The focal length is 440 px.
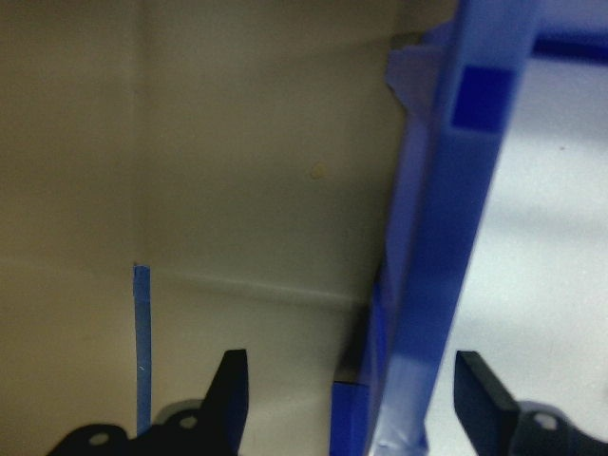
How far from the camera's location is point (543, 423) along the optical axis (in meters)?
0.10

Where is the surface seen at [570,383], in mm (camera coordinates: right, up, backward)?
(137, -81, -229)

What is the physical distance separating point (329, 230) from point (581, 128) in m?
0.12

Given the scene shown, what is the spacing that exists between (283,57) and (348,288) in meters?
0.12

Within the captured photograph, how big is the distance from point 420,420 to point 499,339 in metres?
0.14

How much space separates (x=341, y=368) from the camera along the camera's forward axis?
0.852ft

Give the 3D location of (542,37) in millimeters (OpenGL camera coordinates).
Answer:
(96, 78, -178)

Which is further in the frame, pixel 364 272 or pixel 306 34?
pixel 364 272

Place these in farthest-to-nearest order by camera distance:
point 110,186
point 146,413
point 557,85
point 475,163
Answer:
point 146,413 > point 110,186 > point 557,85 > point 475,163

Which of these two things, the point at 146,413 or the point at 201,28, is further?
the point at 146,413

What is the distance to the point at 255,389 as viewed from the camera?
27.2 centimetres

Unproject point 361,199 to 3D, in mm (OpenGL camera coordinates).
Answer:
(27, 14, -222)

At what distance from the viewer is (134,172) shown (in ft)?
0.75

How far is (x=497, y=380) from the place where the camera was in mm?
124

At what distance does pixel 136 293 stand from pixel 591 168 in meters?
0.24

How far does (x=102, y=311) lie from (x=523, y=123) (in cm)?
24.6

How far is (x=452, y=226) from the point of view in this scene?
8.0cm

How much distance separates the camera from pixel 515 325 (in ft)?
0.72

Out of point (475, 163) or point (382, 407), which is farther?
point (382, 407)

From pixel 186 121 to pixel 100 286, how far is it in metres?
0.11

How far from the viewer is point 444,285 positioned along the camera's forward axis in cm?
8.5

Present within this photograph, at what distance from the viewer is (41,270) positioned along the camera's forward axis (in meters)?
0.26

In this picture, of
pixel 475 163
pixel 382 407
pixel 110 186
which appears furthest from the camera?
pixel 110 186
